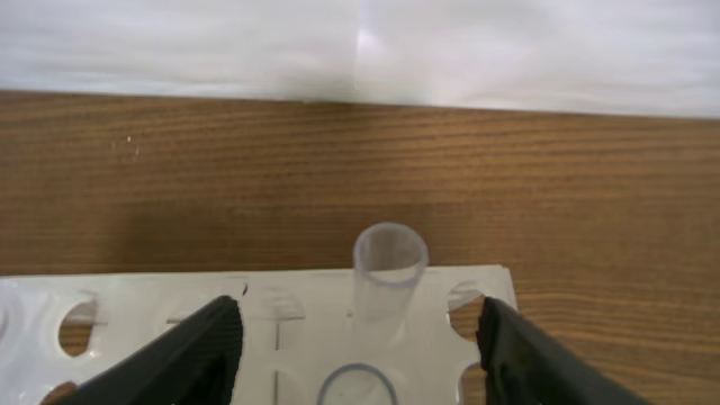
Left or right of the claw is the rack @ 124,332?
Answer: left
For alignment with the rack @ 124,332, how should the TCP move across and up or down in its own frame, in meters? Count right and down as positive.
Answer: [-0.125, 0.077]
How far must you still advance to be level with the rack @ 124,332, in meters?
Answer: 0.063
